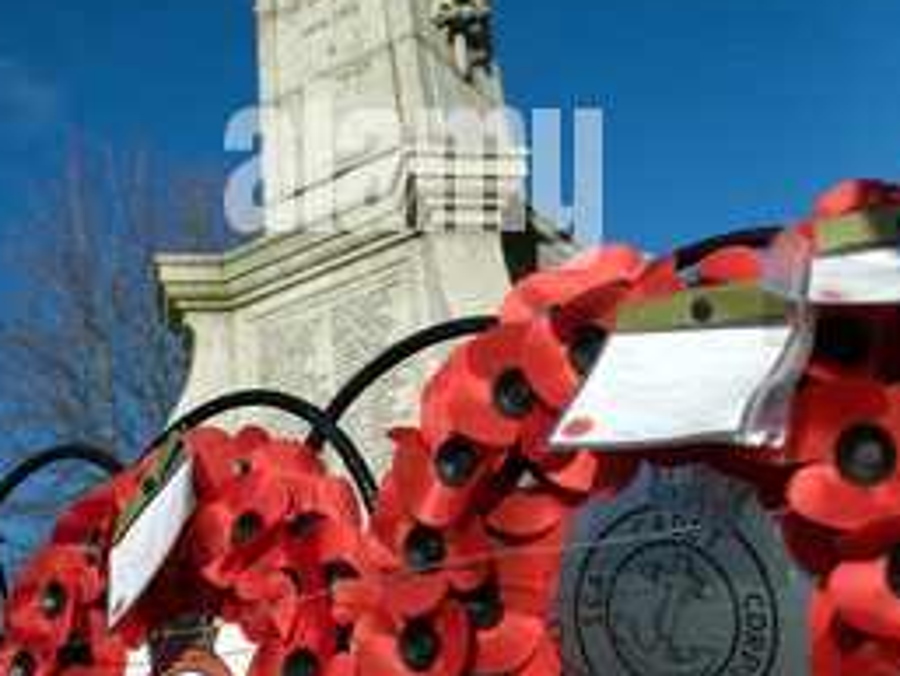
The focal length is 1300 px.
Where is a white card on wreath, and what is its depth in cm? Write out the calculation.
Location: (148, 527)
Edge pixels: (110, 632), (187, 443)
Size in pixels = √((187 - 110)² + (632 - 443)²) = 204 px
True size ≈ 10.8 cm
Depth = focal length × true size / size in pixels = 1300 × 10.8 / 204 = 68.8 cm
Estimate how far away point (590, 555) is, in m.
0.574
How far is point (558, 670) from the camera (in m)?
0.567
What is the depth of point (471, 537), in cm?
58.7
